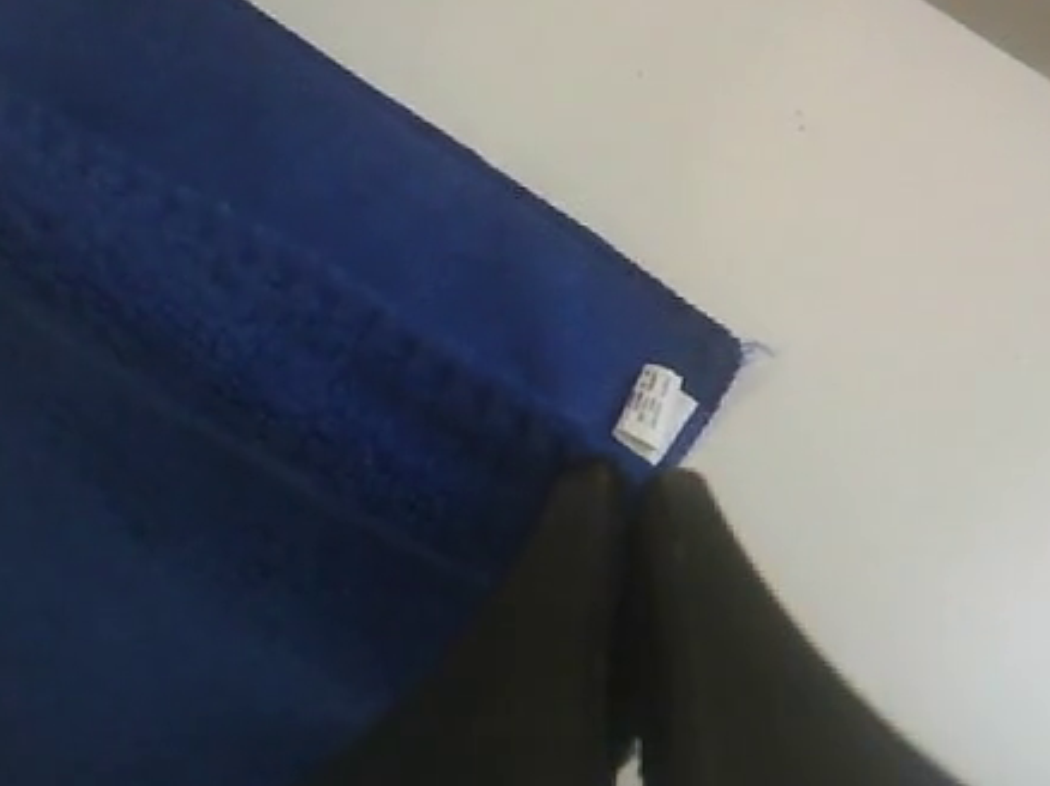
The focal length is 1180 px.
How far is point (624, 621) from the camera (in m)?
0.10
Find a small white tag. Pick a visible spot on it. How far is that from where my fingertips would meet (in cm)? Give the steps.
Where the fingertips would meet: pixel (622, 557), depth: about 12.0 cm
Small white tag: pixel (655, 406), depth: about 36.4 cm
Forward = object depth - fingertip depth = 36.4 - 12.0 = 24.4 cm
Right of the fingertips: about 0.9 cm
Down from the fingertips: about 1.8 cm
Straight-line distance = sqrt(forward^2 + right^2 + down^2) = sqrt(24.4^2 + 0.9^2 + 1.8^2) = 24.5 cm
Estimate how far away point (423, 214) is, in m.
0.37
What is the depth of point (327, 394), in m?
0.33
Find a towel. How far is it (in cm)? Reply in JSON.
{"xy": [173, 442], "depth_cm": 31.4}
